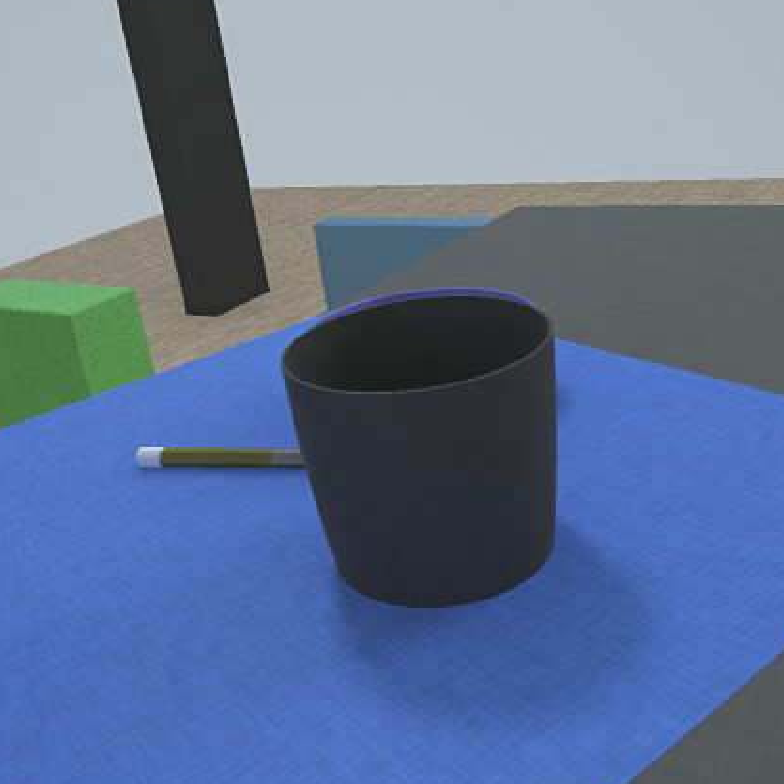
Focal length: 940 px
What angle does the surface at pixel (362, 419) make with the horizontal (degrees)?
About 89°

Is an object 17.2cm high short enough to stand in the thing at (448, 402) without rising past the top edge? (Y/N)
N

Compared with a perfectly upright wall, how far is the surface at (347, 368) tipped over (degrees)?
About 2°

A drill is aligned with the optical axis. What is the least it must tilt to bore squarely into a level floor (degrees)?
About 68°

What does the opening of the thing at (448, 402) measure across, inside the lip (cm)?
About 9.3cm

